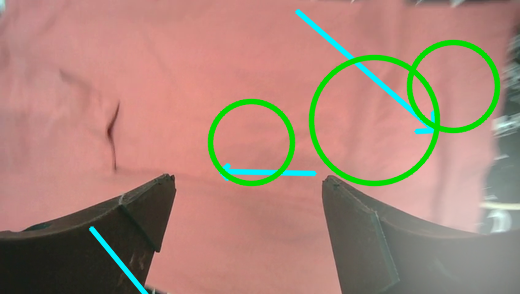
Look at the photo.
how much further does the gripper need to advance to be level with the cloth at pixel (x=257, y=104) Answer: 0.140 metres.
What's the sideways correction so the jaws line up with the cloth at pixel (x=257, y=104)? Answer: 0.007 metres to the right.
